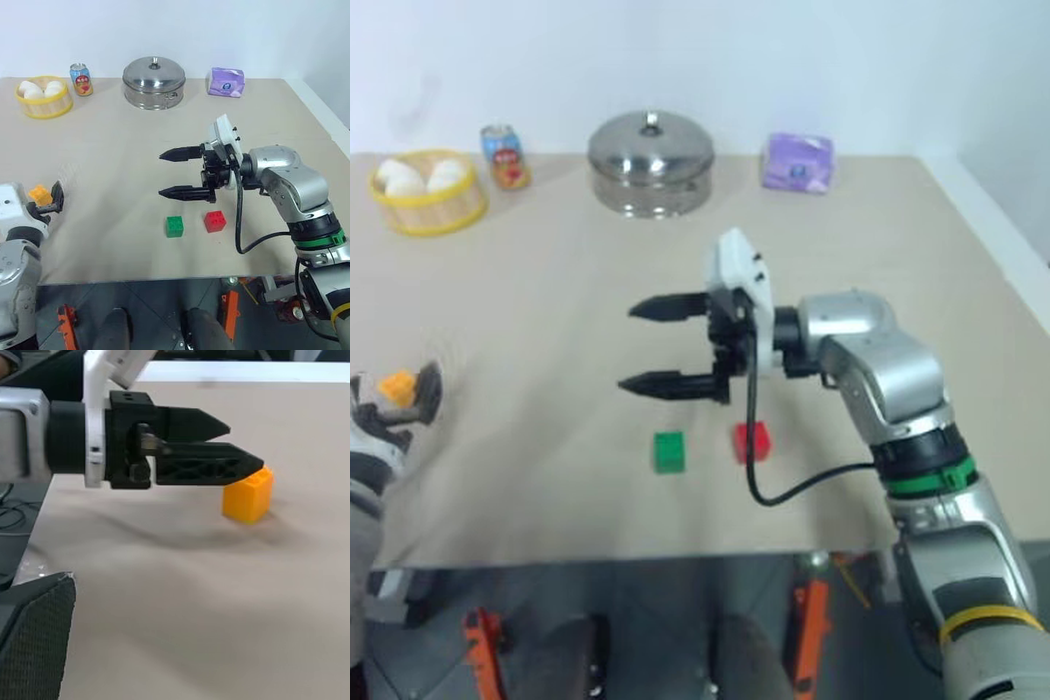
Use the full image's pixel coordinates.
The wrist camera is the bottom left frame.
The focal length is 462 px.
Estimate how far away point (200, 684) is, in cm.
25.0
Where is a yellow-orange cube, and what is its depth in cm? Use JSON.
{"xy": [249, 495], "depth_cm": 35.7}
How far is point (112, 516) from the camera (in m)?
0.378
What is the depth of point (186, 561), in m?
0.333
